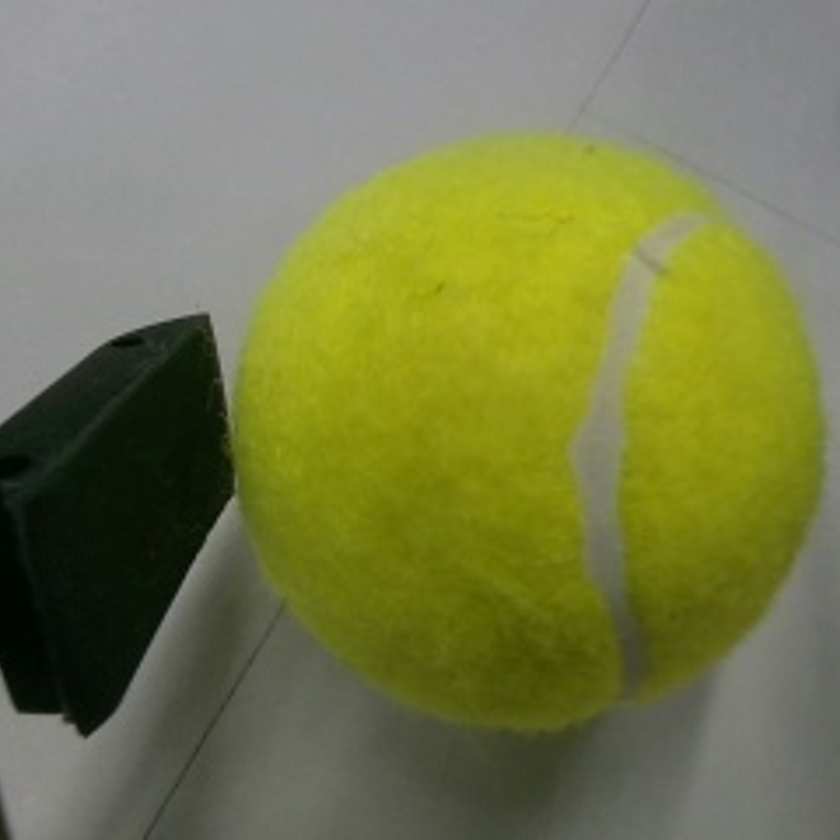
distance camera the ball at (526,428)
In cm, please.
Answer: 6.0 cm.
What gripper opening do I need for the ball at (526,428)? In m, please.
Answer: 0.056 m.
